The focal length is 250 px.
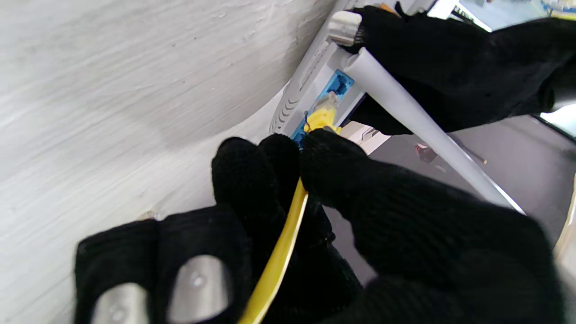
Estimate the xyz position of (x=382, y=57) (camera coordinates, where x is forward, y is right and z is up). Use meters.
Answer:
(0.117, 0.046, 0.051)

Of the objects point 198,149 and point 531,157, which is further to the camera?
point 531,157

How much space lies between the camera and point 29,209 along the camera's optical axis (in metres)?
0.14

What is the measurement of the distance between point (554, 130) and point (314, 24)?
973 mm

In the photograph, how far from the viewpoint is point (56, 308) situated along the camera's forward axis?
0.803 feet

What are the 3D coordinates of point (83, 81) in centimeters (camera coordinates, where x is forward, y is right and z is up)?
(11.8, -9.8, 4.0)

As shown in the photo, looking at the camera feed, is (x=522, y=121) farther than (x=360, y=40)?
Yes

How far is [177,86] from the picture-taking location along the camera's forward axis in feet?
0.53

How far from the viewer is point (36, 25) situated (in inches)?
3.63

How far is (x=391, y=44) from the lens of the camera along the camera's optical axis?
0.370 feet

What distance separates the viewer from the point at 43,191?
5.63 inches

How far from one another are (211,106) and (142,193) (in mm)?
99

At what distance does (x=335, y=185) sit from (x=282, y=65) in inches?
7.35

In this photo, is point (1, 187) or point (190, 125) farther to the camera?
point (190, 125)

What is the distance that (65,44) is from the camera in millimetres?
103

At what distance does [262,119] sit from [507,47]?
8.51 inches

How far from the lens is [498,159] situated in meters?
0.67
